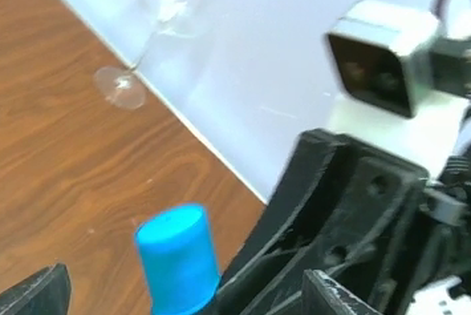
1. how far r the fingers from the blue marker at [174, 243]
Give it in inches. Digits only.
0.8
